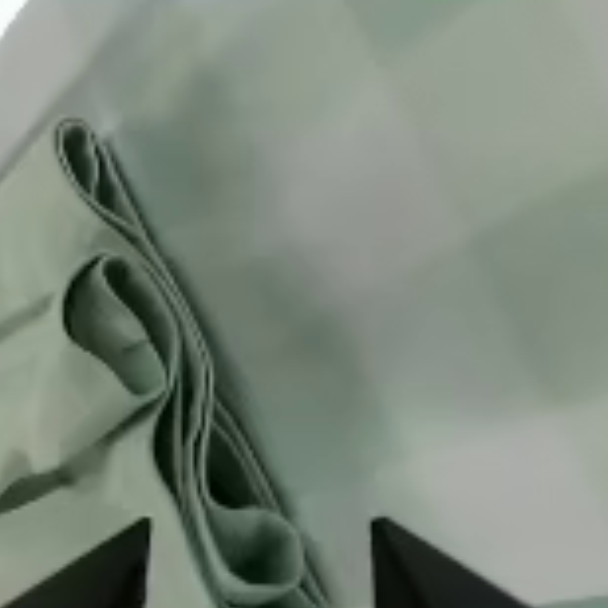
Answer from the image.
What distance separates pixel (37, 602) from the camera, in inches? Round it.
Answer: 6 inches
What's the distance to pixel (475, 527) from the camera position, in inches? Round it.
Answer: 8 inches
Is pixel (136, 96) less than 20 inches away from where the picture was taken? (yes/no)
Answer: yes
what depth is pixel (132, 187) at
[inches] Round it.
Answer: 10 inches
